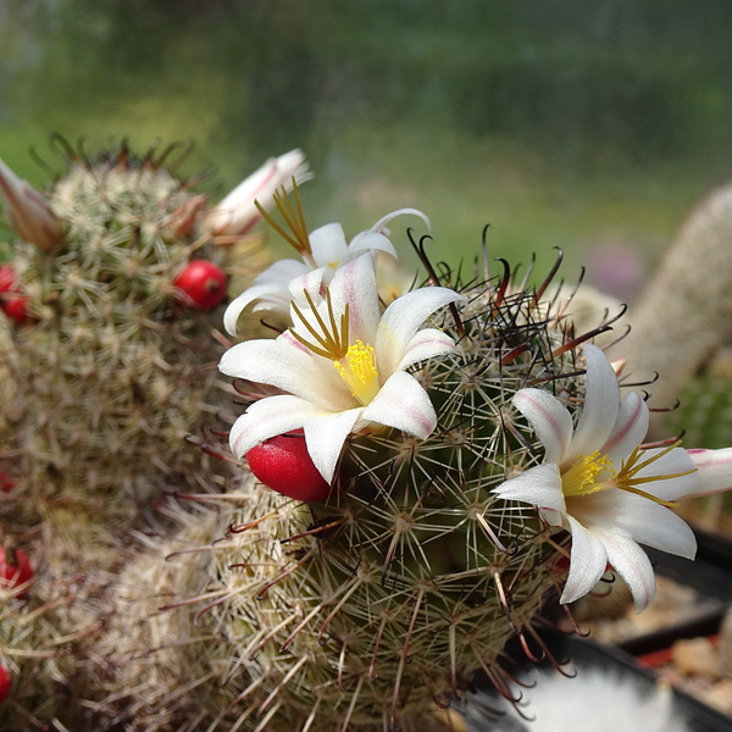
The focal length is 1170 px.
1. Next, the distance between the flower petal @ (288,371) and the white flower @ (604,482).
about 30 mm
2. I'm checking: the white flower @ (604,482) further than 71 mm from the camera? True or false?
true
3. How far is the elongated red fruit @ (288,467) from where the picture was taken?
about 106 mm
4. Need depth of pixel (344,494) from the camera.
about 111 mm
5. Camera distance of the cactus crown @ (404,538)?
about 109 mm
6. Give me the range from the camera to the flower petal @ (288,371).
about 106 mm
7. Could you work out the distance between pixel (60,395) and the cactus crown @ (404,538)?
about 66 mm
